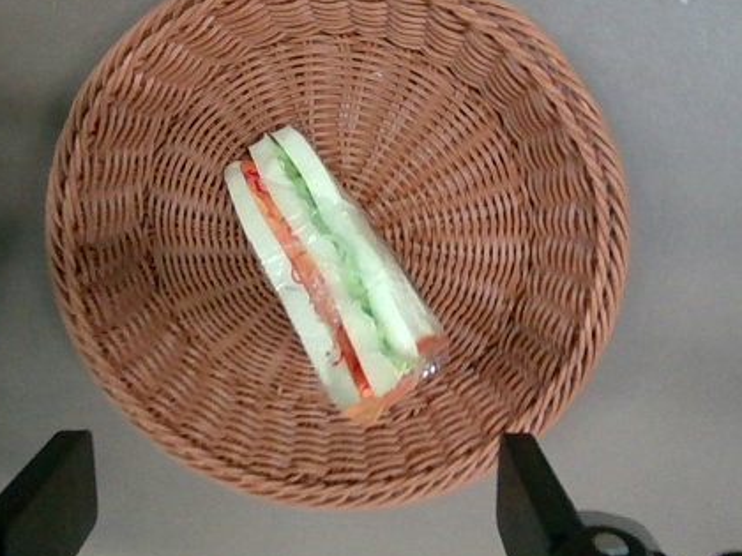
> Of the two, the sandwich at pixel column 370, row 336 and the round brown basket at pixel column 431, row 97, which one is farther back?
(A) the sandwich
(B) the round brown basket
B
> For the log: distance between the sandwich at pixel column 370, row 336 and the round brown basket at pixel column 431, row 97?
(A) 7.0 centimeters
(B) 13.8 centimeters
B
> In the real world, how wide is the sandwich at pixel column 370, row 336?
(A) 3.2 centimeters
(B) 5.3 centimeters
B
